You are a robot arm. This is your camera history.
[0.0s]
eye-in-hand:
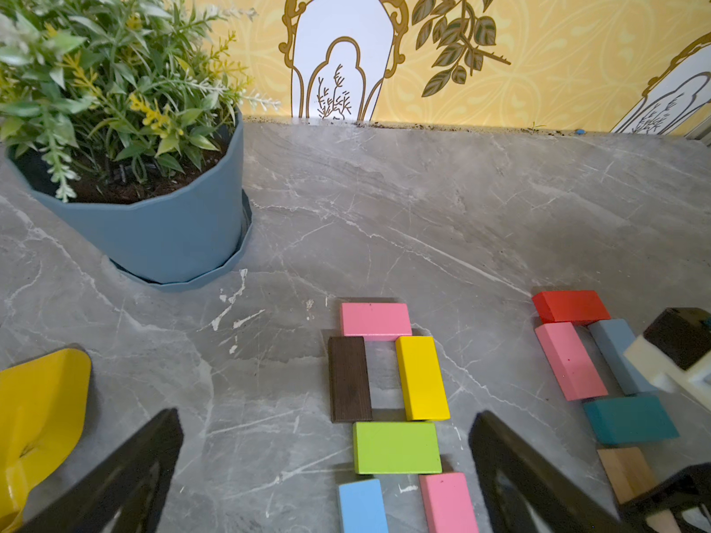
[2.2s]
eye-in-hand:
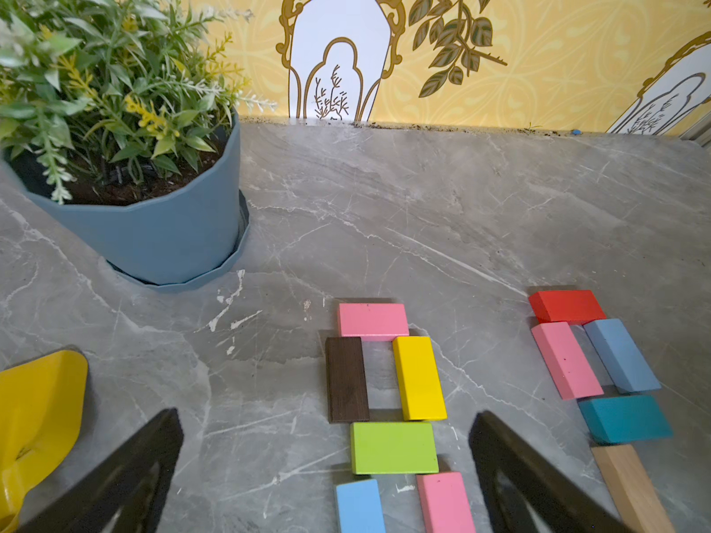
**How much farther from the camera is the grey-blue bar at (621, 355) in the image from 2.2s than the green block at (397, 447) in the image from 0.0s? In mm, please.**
56 millimeters

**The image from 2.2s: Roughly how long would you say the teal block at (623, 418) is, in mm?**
approximately 63 millimeters

